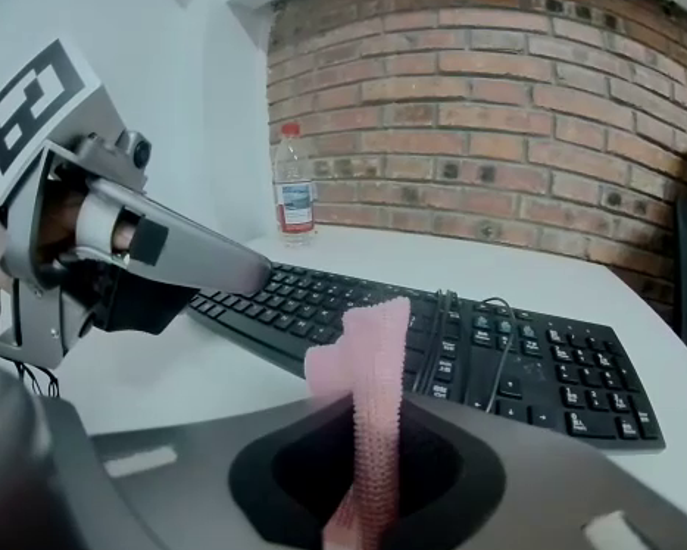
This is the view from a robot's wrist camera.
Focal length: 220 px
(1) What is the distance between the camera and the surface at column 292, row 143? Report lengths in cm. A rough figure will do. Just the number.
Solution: 36
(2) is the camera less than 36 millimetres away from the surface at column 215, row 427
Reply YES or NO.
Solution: NO
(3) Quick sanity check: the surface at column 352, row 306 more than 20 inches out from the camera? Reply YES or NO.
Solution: NO
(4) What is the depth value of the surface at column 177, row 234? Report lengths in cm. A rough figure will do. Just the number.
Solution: 9
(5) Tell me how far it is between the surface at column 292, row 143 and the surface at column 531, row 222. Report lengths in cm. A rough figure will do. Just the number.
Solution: 50
